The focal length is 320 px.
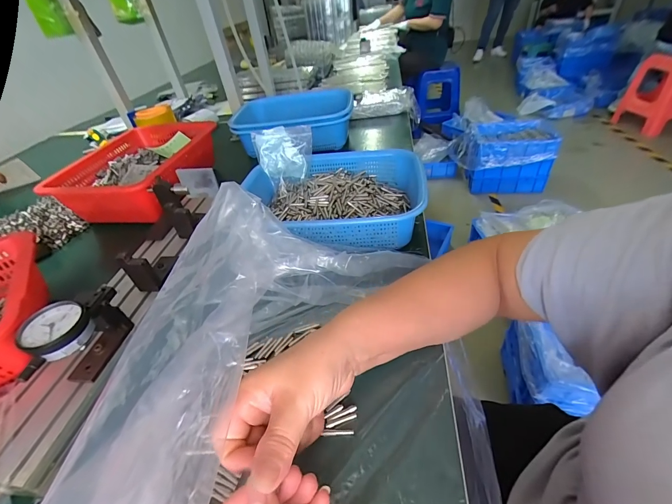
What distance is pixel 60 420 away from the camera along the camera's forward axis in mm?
301

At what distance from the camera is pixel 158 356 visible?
0.717ft

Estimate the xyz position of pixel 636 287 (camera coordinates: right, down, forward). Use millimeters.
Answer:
(213, 25, 227)

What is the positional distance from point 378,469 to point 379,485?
0.010 meters

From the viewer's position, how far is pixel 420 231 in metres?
0.475

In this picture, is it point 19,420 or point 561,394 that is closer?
point 19,420

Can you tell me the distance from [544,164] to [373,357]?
5.877 ft

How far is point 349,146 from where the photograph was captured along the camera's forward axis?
2.626 feet

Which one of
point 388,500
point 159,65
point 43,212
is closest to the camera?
point 388,500

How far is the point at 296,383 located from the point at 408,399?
0.124 meters

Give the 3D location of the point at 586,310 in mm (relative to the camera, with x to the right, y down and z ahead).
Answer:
(206, 48, 263)

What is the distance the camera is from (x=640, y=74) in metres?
1.987

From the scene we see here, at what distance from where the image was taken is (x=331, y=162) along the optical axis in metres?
0.561

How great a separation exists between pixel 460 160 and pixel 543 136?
40.4 centimetres

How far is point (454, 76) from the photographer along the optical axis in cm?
210.9

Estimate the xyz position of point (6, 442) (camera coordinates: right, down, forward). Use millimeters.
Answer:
(-296, 172, 289)

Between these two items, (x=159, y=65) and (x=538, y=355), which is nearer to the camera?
(x=538, y=355)

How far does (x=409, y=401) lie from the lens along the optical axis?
29.6 cm

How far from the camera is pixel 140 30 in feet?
3.634

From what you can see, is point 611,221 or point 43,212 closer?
point 611,221

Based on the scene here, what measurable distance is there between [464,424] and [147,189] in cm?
55.5

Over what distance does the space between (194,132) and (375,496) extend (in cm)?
76.7

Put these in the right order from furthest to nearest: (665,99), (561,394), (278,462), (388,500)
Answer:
(665,99) → (561,394) → (388,500) → (278,462)
